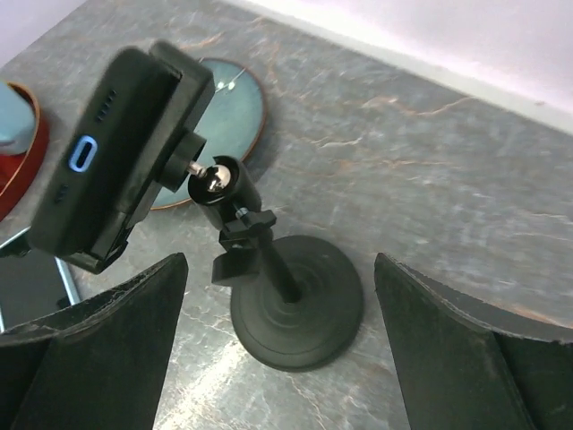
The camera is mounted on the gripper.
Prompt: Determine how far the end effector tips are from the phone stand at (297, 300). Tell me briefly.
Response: Looks like 135 millimeters.

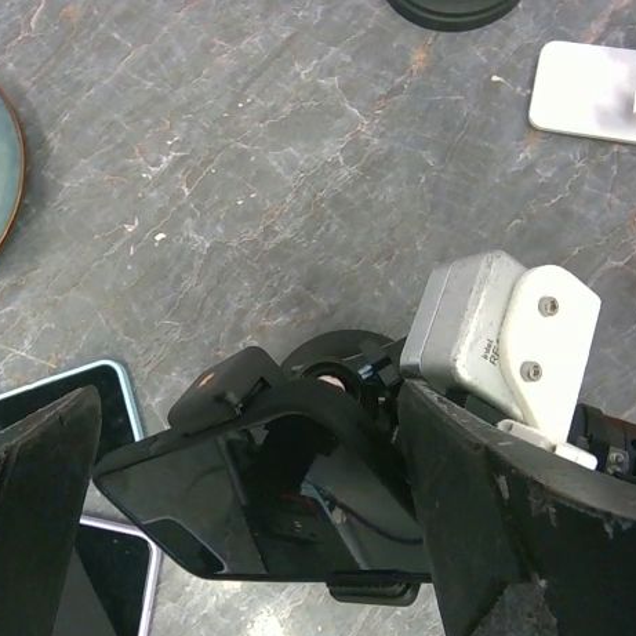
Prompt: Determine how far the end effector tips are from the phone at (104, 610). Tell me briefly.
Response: Looks like 281 millimeters.

